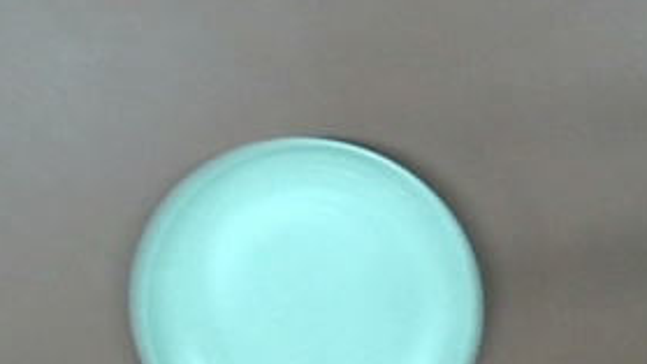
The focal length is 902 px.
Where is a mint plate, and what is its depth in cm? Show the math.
Position in the image: (307, 302)
Endpoints: (128, 305), (483, 305)
Span in the image = 483 - 128 = 355 px
Physical span ≈ 20.8 cm
Distance from the camera = focal length × physical span / span in the image = 902 × 20.8 / 355 = 52.8 cm
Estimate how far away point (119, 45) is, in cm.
52.3
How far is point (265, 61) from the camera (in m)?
0.526
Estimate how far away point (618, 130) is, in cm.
53.4
